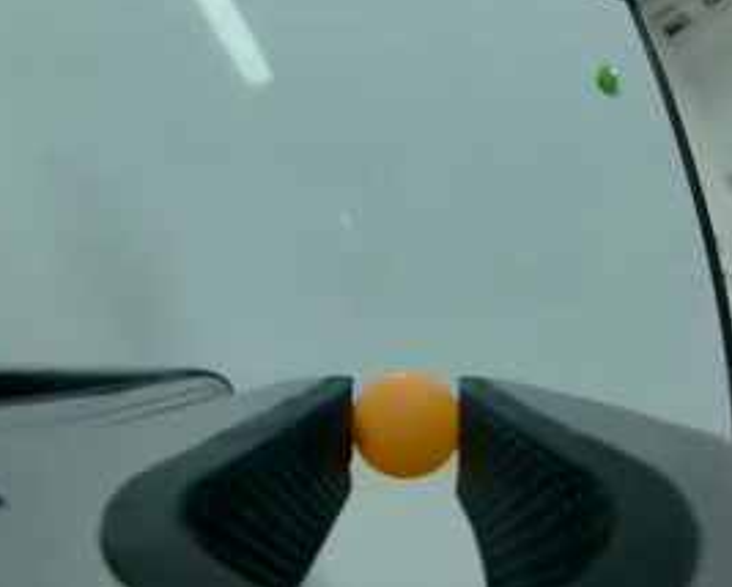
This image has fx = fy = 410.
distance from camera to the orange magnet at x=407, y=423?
11.6 cm.
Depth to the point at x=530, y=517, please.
8.5 cm.
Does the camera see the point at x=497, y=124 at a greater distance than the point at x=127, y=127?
Yep.
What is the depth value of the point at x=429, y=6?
32.4 cm.
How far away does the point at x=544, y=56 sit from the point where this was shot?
34.0 cm.
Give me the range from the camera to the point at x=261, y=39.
29.4 cm.
